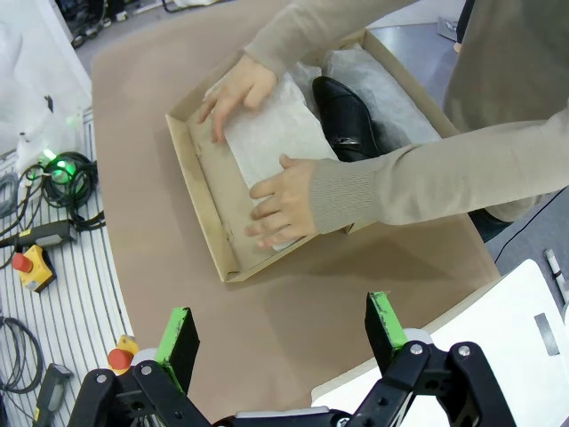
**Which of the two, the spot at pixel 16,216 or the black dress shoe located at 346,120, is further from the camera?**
spot at pixel 16,216

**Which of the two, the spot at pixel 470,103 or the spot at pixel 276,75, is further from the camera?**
spot at pixel 470,103

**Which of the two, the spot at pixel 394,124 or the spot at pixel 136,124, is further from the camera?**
spot at pixel 136,124

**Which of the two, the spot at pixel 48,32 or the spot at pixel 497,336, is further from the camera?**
spot at pixel 48,32

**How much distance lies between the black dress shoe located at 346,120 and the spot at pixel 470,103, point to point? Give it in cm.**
26

